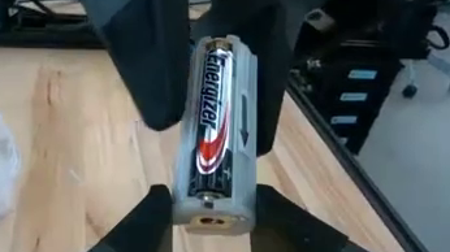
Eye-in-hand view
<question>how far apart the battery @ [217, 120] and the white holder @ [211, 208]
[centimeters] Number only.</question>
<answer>2.4</answer>
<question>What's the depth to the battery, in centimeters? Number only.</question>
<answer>10.8</answer>
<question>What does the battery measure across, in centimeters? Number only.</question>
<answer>2.0</answer>
